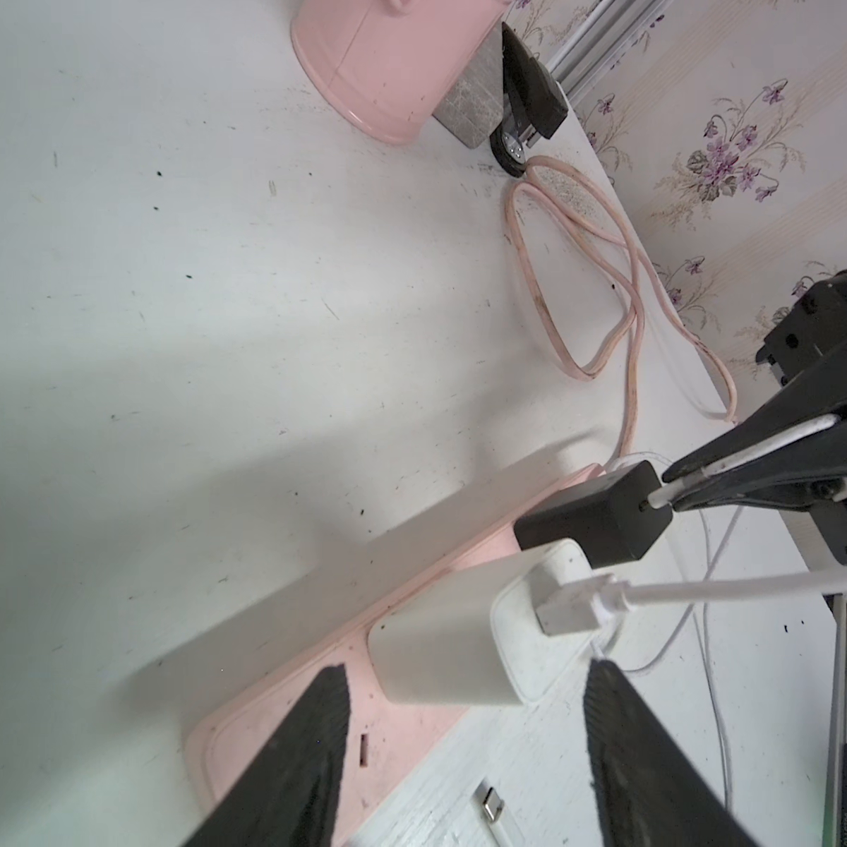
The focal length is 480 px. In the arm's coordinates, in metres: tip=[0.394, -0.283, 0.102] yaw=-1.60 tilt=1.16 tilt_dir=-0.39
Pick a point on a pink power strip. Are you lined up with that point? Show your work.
Pink power strip: at (392, 733)
Spot straight below the gripper: (293, 705)
Error right in the image ≈ 0.022 m
Error up in the image ≈ -0.007 m
Image right, in the arm's axes = (cos(yaw), sin(yaw)) = (cos(-1.60), sin(-1.60)) = (-0.029, -1.000)
Image up, in the arm's axes = (-sin(yaw), cos(yaw)) = (1.000, -0.029)
Move = error right × image right + error up × image up = 0.022 × (-0.029, -1.000) + (-0.007) × (1.000, -0.029) = (-0.008, -0.022) m
Goal = tip + move = (0.394, -0.283) + (-0.008, -0.022) = (0.386, -0.305) m
Distance to move = √((-0.008)² + (-0.022)²) = 0.023 m
Lined up (within 0.02 m)? 0.023 ≥ 0.02, so no
